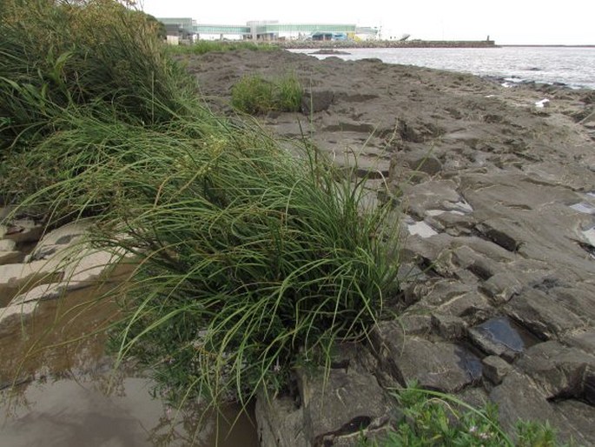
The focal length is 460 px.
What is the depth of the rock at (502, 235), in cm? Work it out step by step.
Edges: (477, 222), (519, 249)
Real span ≈ 33.5 cm
Span in the image = sqrt((519 - 477)^2 + (249 - 222)^2) = 50 px
Depth = focal length * real span / span in the image = 460 * 33.5 / 50 = 308.2 cm
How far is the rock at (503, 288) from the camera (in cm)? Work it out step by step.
Edges: (487, 297), (515, 276)
Real span ≈ 16.7 cm
Span in the image = sqrt((515 - 487)^2 + (297 - 276)^2) = 35 px
Depth = focal length * real span / span in the image = 460 * 16.7 / 35 = 219.5 cm
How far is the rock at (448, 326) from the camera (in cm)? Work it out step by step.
Edges: (431, 324), (466, 324)
Real span ≈ 14.7 cm
Span in the image = 466 - 431 = 35 px
Depth = focal length * real span / span in the image = 460 * 14.7 / 35 = 193.2 cm
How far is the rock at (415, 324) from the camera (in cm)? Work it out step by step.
Edges: (399, 324), (431, 324)
Real span ≈ 13.7 cm
Span in the image = 431 - 399 = 32 px
Depth = focal length * real span / span in the image = 460 * 13.7 / 32 = 196.9 cm
